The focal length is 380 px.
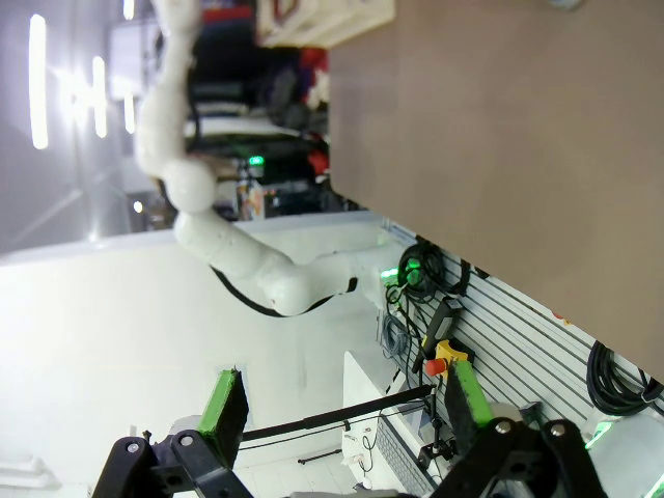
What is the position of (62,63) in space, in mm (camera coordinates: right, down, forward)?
(-1604, -1129, 1580)

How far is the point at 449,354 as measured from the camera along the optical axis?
0.706 meters

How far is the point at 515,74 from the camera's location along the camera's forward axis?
405 millimetres

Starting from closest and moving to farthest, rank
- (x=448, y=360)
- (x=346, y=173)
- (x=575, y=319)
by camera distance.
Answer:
(x=575, y=319) < (x=448, y=360) < (x=346, y=173)

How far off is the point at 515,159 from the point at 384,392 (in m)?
0.719

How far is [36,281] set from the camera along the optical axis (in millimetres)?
1308

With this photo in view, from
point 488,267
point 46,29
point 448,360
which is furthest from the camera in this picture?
point 46,29

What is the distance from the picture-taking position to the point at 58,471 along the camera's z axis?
62.27 inches

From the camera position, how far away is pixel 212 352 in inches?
63.24

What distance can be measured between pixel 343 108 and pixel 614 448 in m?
0.868

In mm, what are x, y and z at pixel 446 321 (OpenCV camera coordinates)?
(222, 130, 740)

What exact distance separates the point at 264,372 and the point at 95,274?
89.1cm

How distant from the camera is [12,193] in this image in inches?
66.53

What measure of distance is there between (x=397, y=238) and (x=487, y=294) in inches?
12.73

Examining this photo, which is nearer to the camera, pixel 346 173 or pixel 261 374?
pixel 346 173

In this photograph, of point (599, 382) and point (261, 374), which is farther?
point (261, 374)

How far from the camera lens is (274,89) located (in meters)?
1.531

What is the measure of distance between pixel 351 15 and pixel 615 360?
28.61 inches

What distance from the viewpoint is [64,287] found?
135.3 centimetres

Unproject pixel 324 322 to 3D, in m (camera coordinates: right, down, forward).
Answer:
(-0.061, 0.296, 1.707)

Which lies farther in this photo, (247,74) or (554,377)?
(247,74)

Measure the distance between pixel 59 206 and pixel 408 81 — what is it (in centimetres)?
215.7

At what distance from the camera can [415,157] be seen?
646 mm
